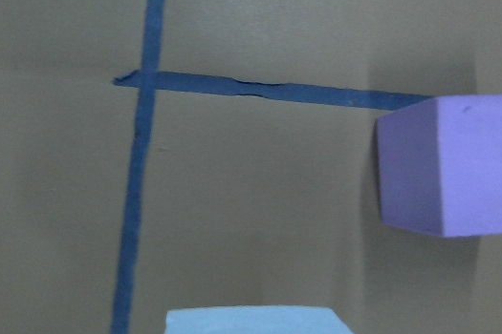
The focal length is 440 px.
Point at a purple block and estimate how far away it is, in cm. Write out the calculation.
Location: (446, 146)
Edge pixels: (446, 97), (449, 236)
Size in pixels = sqrt((449 - 446)^2 + (236 - 97)^2) = 139 px
True size ≈ 5.9 cm
Depth = focal length * true size / size in pixels = 440 * 5.9 / 139 = 18.7 cm
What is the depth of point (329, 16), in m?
0.244
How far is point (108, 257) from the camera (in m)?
0.234
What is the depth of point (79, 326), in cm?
23.3
